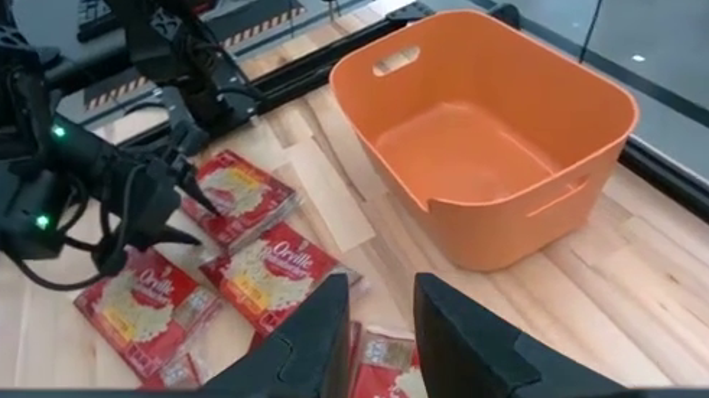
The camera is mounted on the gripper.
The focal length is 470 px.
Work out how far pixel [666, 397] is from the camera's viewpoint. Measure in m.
About 0.036 m from the camera.
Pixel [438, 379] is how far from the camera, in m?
It's about 0.088 m away.
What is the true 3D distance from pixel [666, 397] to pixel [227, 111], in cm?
They're about 69.3 cm apart.
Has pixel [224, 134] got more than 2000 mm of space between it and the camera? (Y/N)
N.
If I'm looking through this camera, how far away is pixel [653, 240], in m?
It's about 0.422 m away.
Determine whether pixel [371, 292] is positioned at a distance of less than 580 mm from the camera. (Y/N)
Y.
